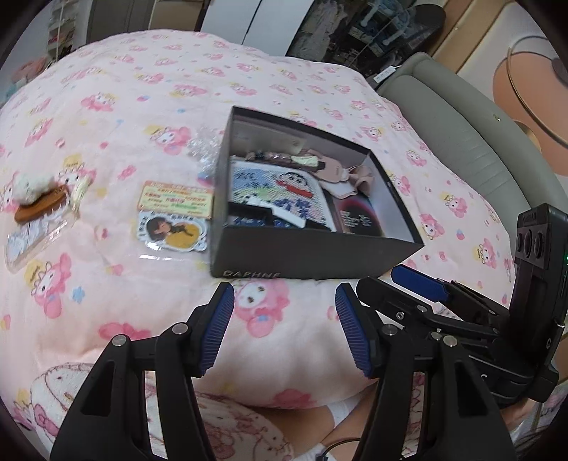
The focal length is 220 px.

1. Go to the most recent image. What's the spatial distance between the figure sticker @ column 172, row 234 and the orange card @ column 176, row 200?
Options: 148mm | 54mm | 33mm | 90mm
54mm
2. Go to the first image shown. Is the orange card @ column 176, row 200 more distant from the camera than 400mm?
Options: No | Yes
No
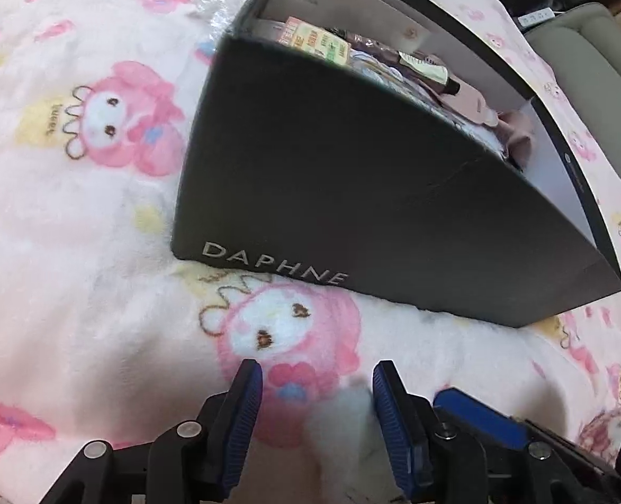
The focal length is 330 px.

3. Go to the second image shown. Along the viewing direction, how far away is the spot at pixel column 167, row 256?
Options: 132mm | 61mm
132mm
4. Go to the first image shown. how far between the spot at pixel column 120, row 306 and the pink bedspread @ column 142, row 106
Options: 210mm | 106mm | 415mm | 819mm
415mm
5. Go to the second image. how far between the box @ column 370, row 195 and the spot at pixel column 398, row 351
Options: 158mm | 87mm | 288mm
87mm
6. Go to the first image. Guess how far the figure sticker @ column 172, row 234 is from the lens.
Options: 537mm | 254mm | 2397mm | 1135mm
254mm
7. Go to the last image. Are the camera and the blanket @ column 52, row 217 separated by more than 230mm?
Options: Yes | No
No
